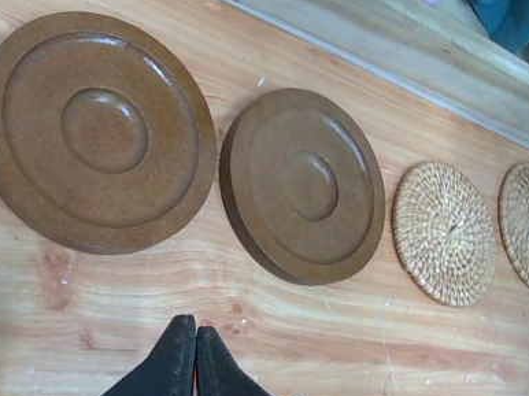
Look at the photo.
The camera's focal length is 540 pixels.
**Question:** closer one? the dark brown coaster at [95, 130] / the tan woven coaster at [444, 233]
**Answer:** The dark brown coaster.

**Question:** Find the true width of the dark brown coaster at [95, 130].
**Answer:** 10.7 cm.

